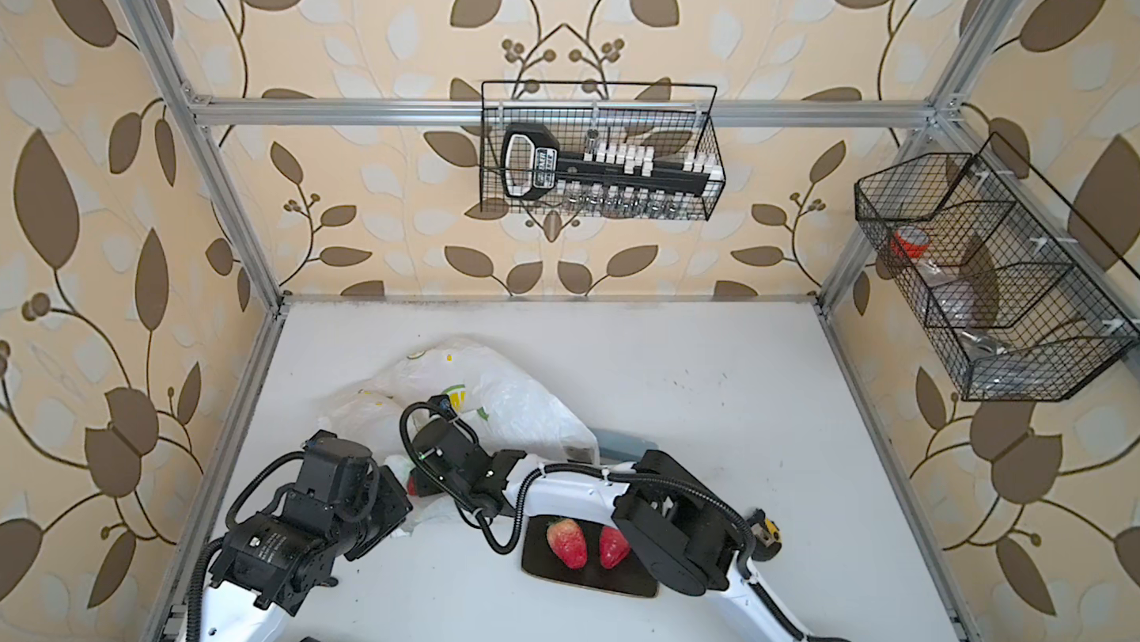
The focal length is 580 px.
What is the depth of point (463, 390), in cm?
99.2
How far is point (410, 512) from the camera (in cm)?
66.0
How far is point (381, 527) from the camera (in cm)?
65.9
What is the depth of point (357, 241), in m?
1.152
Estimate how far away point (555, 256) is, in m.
1.187
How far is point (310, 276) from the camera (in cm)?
123.1
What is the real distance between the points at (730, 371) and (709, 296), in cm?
23.4
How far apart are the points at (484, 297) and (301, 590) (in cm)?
82.4
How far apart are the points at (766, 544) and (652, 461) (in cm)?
38.0
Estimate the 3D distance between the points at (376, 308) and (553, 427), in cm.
52.7
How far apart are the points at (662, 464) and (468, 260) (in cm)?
70.4
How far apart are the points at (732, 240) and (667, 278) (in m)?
0.150
